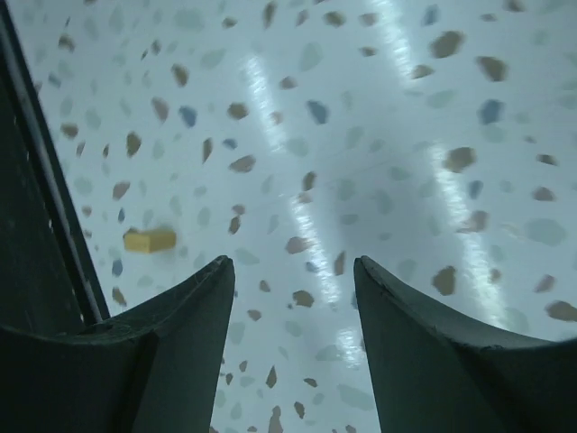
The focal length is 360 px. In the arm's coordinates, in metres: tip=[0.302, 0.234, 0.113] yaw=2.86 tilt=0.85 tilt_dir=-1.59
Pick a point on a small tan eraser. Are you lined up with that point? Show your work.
Small tan eraser: at (151, 241)
Spot straight below the gripper: (335, 239)
Offset right in the image ≈ -0.131 m
Offset up in the image ≈ -0.003 m
Image right, in the arm's axes = (cos(yaw), sin(yaw)) = (cos(2.86), sin(2.86)) = (-0.961, 0.278)
Image up, in the arm's axes = (-sin(yaw), cos(yaw)) = (-0.278, -0.961)
Move = offset right × image right + offset up × image up = -0.131 × (-0.961, 0.278) + (-0.003) × (-0.278, -0.961) = (0.127, -0.034) m
Target = tip + move = (0.302, 0.234) + (0.127, -0.034) = (0.429, 0.200) m
Distance to move = √(0.127² + (-0.034)²) = 0.131 m
Lined up (within 0.02 m)? 0.131 ≥ 0.02, so no
